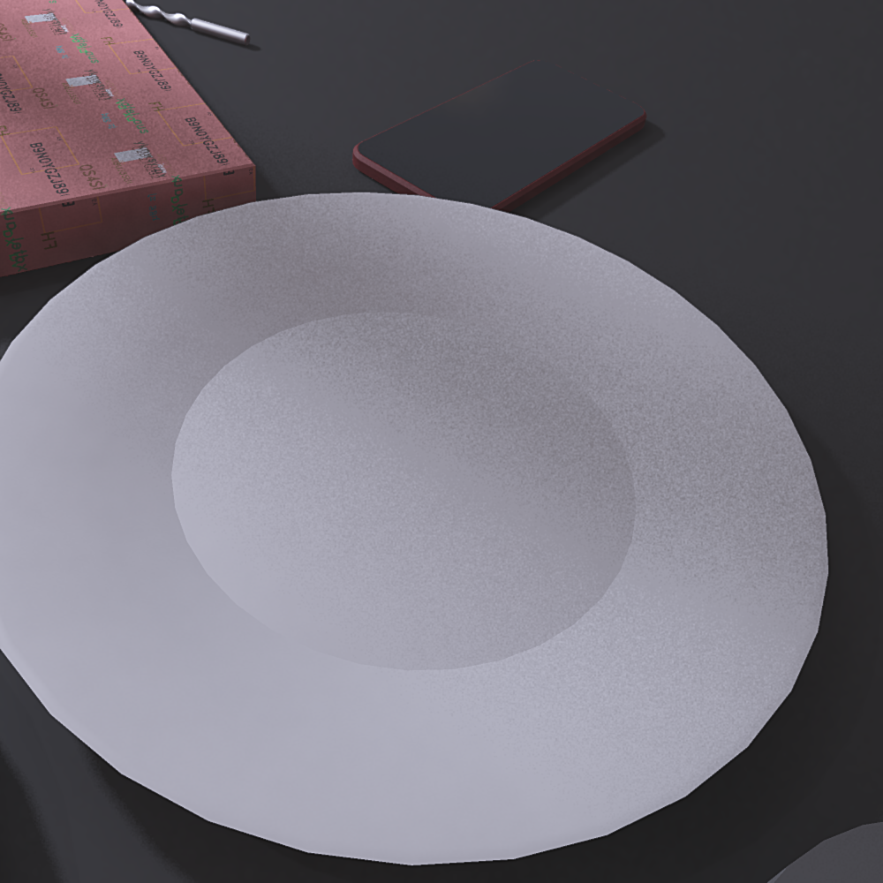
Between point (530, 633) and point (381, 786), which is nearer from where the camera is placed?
point (381, 786)

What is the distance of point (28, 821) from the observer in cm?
20.5

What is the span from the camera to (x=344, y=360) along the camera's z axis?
0.313 m

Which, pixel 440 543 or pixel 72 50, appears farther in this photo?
pixel 72 50

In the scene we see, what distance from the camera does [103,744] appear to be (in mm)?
199

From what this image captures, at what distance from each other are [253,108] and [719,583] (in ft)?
1.006

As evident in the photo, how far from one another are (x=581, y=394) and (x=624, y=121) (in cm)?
19.6

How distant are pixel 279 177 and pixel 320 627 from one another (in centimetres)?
22.2

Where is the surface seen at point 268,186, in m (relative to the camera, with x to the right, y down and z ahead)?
(-0.073, -0.107, 0.385)

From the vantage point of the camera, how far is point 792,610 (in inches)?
9.81

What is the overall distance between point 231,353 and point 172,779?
152 millimetres

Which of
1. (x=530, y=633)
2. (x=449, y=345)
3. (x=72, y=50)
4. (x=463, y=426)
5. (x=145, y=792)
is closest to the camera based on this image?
(x=145, y=792)

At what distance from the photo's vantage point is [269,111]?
1.397 ft

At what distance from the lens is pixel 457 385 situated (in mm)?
313

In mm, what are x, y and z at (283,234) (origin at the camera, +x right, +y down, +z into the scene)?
(-59, -77, 338)

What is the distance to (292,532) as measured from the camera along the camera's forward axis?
262 mm

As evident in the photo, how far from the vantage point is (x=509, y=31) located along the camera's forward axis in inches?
20.48
